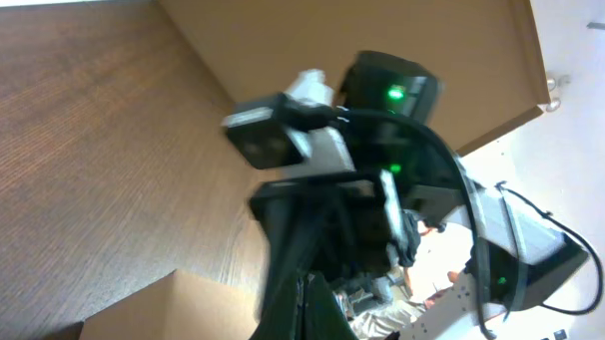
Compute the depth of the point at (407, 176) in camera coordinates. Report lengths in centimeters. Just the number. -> 28.0
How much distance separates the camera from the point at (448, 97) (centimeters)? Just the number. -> 94.7
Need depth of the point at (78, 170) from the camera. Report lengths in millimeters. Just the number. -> 340
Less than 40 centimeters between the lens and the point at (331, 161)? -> Yes
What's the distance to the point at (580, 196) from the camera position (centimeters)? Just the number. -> 294.7
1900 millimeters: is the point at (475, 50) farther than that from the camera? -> No
